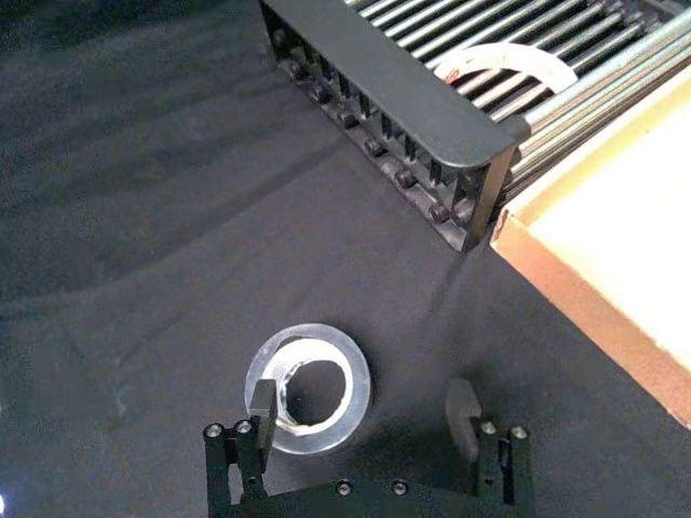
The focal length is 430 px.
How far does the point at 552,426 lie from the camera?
19.7 cm

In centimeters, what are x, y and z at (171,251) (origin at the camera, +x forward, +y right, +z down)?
(26.8, -11.2, -0.9)

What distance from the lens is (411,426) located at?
205 millimetres

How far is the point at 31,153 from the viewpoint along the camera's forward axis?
326 mm

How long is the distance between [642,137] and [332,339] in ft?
0.750

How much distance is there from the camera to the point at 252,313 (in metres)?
0.242

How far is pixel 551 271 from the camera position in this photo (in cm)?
20.7

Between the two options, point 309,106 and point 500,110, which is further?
point 309,106

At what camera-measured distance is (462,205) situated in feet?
0.712

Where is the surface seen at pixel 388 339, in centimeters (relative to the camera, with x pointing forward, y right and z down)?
(22.5, 2.1, 3.9)

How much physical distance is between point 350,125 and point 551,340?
0.182 meters

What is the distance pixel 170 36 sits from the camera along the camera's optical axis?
37.2 cm

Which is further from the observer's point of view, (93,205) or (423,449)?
(93,205)

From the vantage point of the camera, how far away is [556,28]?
30.3 cm

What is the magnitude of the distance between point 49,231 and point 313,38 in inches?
8.76

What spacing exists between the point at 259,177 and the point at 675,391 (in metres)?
0.254

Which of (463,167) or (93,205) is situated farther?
(93,205)

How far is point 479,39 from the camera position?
30.4 cm

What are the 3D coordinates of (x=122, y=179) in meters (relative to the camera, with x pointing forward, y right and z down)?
(0.301, -0.161, -0.061)

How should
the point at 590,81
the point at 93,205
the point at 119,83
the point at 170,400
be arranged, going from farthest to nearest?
the point at 119,83 > the point at 93,205 > the point at 170,400 > the point at 590,81

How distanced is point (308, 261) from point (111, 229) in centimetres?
13.9

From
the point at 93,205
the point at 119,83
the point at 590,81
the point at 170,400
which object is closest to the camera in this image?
the point at 590,81
